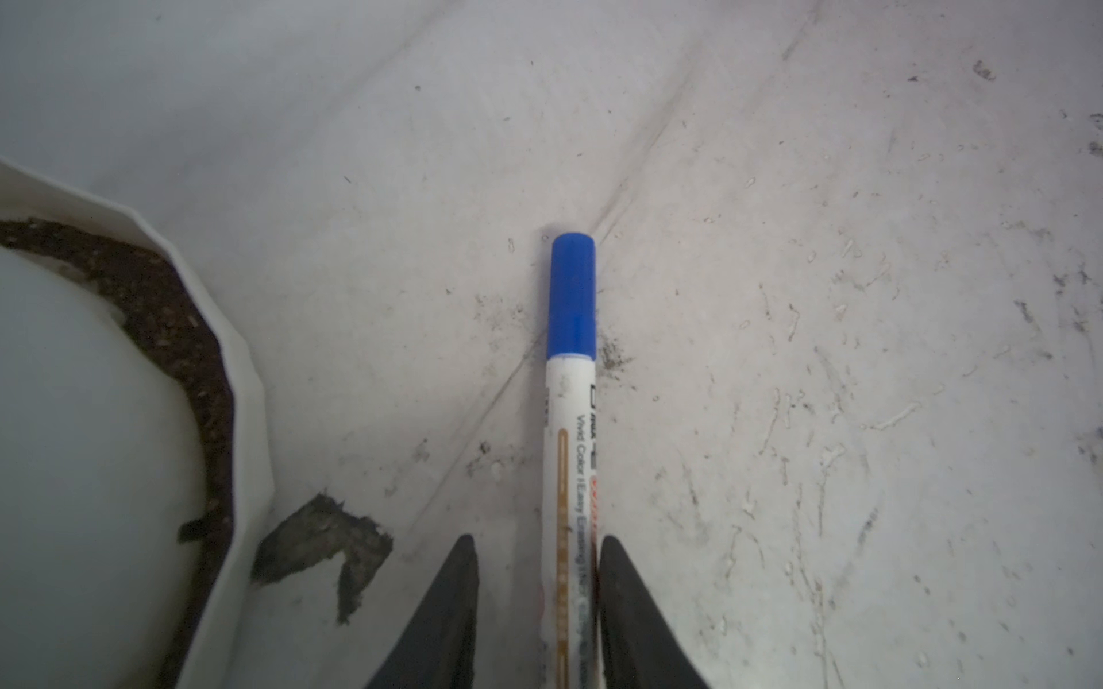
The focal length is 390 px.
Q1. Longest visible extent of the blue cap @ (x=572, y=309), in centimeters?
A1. Best guess, 3.4 cm.

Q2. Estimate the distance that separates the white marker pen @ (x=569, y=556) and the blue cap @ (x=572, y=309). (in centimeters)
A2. Best guess: 5.8 cm.

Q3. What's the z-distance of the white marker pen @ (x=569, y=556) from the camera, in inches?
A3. I'd say 3.6 in.

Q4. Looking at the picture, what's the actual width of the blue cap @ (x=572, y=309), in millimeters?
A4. roughly 13 mm

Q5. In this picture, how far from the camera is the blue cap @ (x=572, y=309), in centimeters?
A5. 10.7 cm from the camera.

